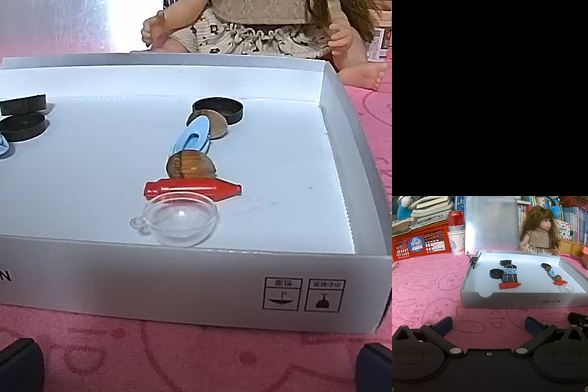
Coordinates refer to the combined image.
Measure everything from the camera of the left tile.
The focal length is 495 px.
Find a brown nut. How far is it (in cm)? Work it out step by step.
Position in the image: (190, 166)
Opposite edges: (166, 164), (213, 164)
Size in the image = 213 - 166 = 47 px
Physical size: about 2.3 cm
Distance from the camera = focal length * physical size / size in the image = 495 * 2.3 / 47 = 24.2 cm
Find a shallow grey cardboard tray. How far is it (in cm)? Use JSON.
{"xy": [91, 285], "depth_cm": 16.7}
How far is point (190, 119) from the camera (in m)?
0.288
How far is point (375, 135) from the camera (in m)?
0.312
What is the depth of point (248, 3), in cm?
40.7
